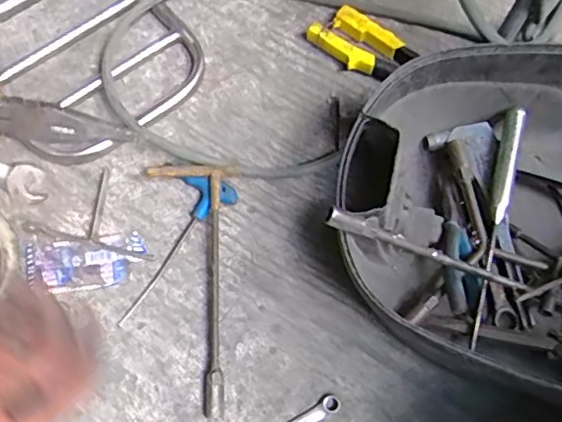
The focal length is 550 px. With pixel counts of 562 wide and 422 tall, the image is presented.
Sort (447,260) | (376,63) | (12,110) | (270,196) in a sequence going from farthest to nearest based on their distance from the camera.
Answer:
(376,63) → (270,196) → (447,260) → (12,110)

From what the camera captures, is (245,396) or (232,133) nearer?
(245,396)

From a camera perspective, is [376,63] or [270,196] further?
[376,63]

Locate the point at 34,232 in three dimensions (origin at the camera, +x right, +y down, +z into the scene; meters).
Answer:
(-0.286, 0.026, 0.626)

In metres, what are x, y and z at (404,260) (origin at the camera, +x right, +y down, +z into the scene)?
(0.142, 0.059, 0.633)

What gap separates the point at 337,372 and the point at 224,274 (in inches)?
6.69

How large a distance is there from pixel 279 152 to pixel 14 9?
1.375 feet

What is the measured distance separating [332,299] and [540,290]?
0.219 m

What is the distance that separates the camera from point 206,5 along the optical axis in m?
0.796

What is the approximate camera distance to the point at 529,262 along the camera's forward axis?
2.012 feet

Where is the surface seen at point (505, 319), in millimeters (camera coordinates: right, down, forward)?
(252, 124, 609)

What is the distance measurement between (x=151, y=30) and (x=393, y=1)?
0.340 meters

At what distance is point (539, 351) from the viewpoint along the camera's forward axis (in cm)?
57.1

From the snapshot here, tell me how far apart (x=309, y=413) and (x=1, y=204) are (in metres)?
0.435

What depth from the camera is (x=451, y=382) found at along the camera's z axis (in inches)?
23.17

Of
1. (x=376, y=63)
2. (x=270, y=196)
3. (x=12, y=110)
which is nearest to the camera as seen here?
(x=12, y=110)

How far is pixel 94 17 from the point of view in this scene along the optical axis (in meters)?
0.776

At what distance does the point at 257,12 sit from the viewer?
2.595 ft

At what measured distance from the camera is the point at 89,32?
76.6 centimetres

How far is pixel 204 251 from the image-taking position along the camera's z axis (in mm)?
633

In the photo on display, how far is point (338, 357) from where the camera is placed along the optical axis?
0.592 meters

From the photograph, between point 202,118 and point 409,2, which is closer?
point 202,118

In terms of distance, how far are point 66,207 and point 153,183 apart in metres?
0.107
